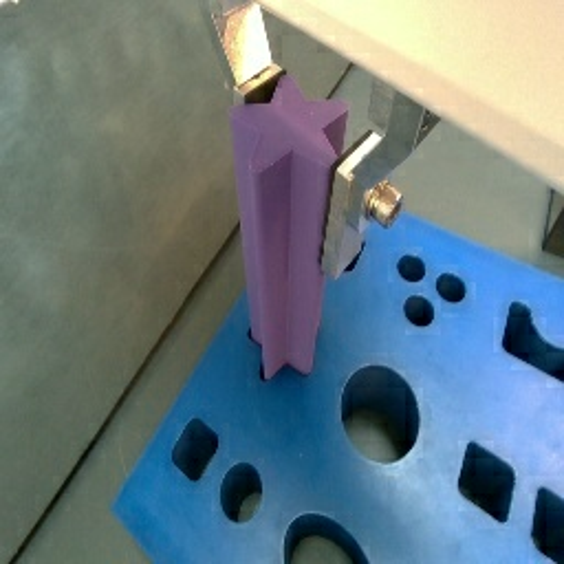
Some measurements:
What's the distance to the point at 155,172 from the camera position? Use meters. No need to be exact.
Around 0.28 meters.
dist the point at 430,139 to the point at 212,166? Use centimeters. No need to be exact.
That's roughly 23 centimeters.
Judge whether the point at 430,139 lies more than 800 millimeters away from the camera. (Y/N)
N
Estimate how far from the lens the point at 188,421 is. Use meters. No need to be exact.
The depth is 0.20 meters.
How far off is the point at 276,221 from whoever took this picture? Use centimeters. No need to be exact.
It's 13 centimeters away.
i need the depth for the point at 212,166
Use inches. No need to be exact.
Depth: 12 inches.
